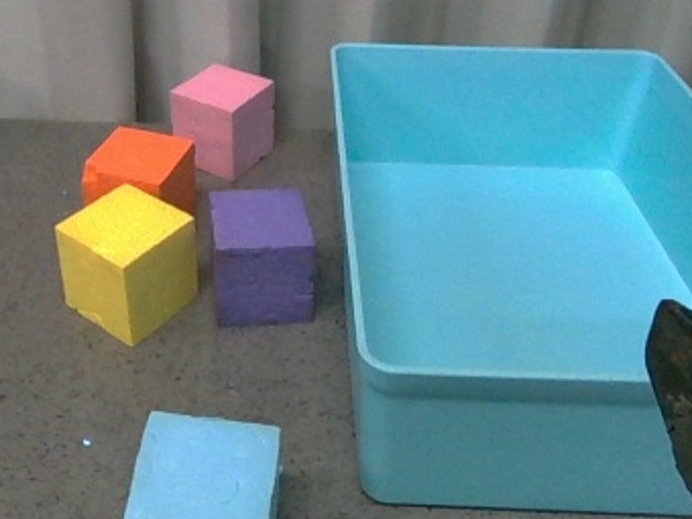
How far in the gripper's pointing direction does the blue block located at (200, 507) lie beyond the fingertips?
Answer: The blue block located at (200, 507): 13.1 centimetres.
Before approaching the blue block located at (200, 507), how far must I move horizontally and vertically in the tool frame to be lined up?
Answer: Move 2.1 centimetres to the left and 22.0 centimetres down.
